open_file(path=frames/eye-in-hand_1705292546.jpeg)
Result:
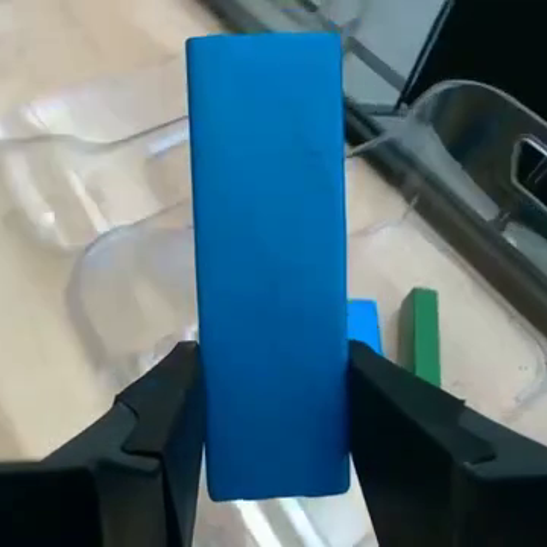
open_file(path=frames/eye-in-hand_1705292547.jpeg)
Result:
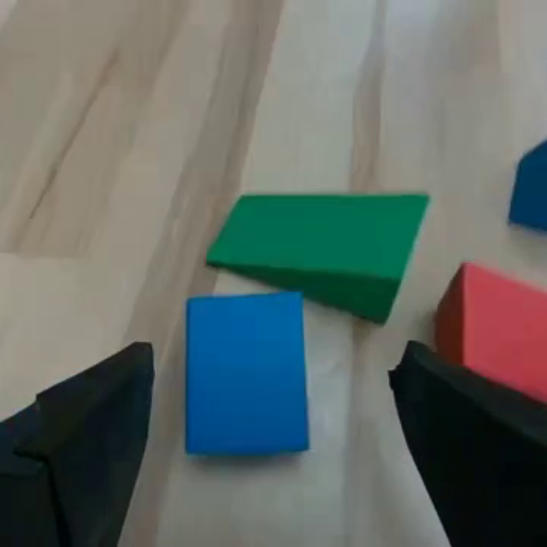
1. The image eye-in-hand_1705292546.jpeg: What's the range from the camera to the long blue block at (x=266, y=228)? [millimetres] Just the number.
94
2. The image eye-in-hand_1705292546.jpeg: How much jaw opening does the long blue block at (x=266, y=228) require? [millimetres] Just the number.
29
